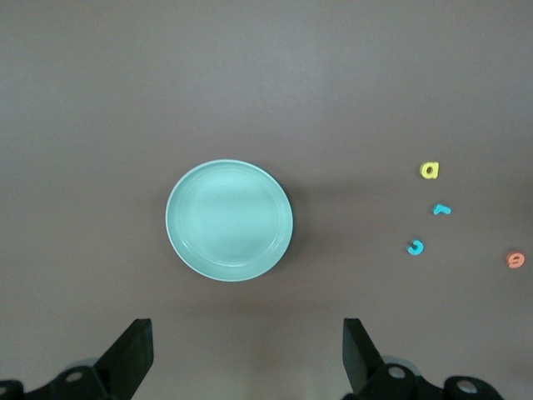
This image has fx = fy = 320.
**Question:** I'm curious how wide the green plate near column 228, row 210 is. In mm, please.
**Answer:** About 197 mm.

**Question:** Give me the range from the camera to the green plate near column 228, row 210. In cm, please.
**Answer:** About 51.7 cm.

